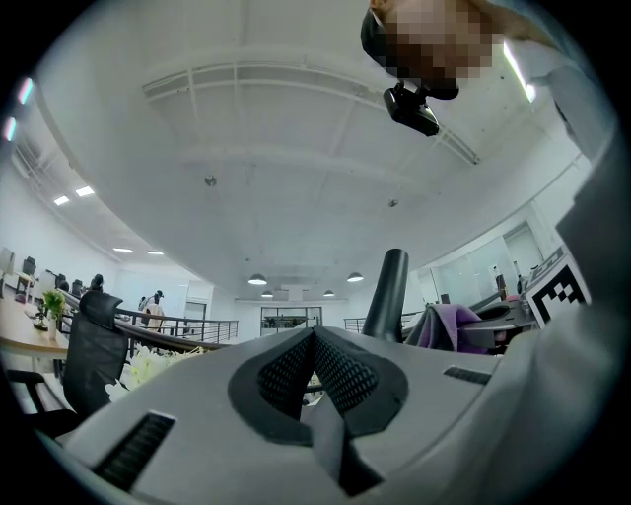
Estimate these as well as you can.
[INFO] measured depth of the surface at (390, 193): 10.0 ft
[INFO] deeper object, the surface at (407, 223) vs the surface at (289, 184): the surface at (407, 223)
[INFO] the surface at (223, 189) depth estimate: 8.7 ft
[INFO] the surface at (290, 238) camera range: 14.2 ft
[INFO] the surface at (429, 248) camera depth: 11.1 ft
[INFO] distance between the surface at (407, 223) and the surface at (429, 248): 3.2 ft
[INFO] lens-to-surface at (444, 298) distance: 9.6 ft
